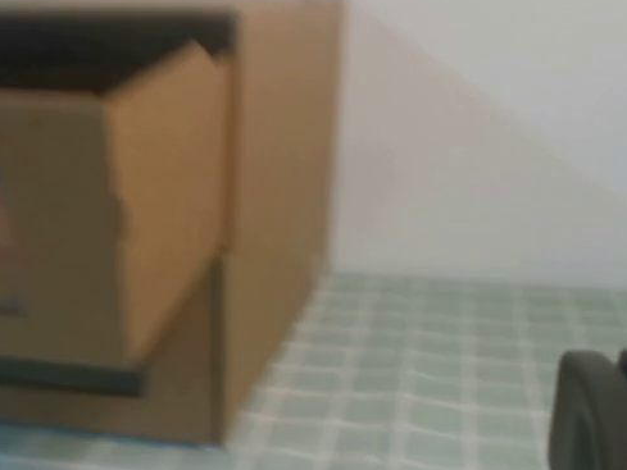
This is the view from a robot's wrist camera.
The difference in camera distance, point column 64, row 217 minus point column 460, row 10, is -36.2 cm.
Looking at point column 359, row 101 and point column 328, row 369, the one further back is point column 359, row 101.
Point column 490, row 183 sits 72.8 cm from the camera.
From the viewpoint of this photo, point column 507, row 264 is 75.6 cm away.
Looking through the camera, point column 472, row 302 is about 70.7 cm away.
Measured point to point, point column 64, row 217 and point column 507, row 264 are 53.2 cm apart.
